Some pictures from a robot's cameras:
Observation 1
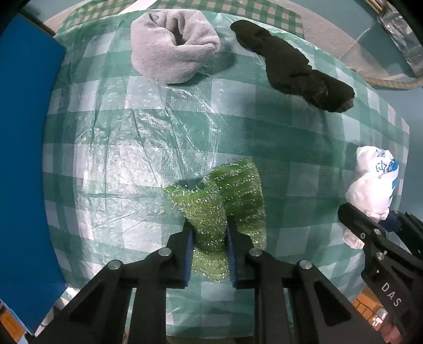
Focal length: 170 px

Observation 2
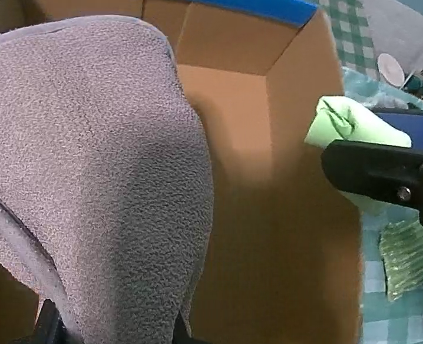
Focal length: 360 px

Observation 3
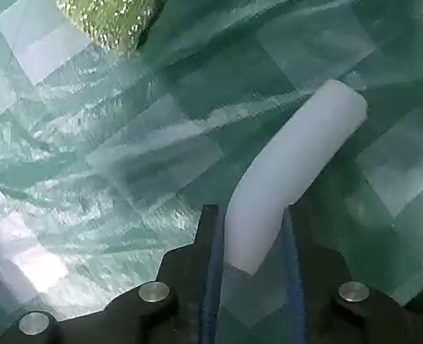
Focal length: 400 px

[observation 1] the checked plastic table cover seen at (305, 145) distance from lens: 123 millimetres
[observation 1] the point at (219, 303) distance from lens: 135 millimetres
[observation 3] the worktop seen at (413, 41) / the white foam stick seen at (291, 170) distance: 75 millimetres
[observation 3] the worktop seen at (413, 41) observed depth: 133 millimetres
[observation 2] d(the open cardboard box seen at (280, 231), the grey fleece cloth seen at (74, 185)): 227 millimetres
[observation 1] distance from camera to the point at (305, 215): 131 millimetres
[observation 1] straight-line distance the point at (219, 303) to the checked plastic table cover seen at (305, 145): 174 millimetres
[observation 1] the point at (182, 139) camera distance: 115 millimetres
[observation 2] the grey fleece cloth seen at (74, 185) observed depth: 95 millimetres
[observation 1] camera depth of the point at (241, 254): 78 millimetres
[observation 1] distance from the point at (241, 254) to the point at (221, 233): 27 millimetres
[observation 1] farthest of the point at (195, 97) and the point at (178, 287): the point at (195, 97)
